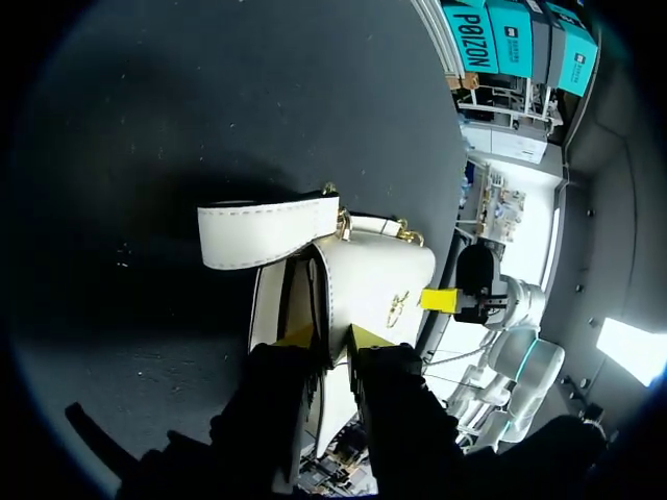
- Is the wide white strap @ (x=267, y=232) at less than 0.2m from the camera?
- yep
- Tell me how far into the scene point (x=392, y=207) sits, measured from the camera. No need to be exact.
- Close to 22cm.
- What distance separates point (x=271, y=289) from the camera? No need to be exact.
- 11cm or so.
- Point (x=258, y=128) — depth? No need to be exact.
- Looks like 9cm.
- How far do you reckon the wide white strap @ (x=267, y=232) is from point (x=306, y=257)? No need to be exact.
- Best guess: 4cm.
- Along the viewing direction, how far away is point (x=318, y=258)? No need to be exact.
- Maybe 10cm.
